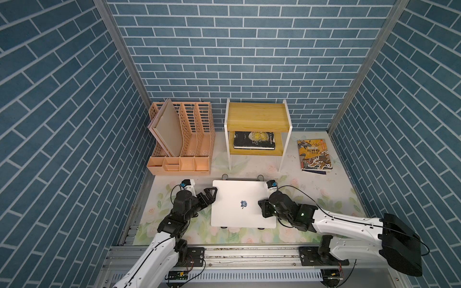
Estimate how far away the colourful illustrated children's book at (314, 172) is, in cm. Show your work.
Edges: (303, 171), (326, 174)
Actual size ≈ 13.1 cm
Size in the image = √((326 − 303)² + (174 − 171)²) = 23 px
Focal length ≈ 180 px
Distance = focal length × actual size / size in the image = 180 × 13.1 / 23 = 102.5 cm
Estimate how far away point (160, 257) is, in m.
0.518
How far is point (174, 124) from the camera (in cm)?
102.8
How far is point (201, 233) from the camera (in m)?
0.815
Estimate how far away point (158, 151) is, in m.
1.069
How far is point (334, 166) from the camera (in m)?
1.060
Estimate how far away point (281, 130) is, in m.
0.778
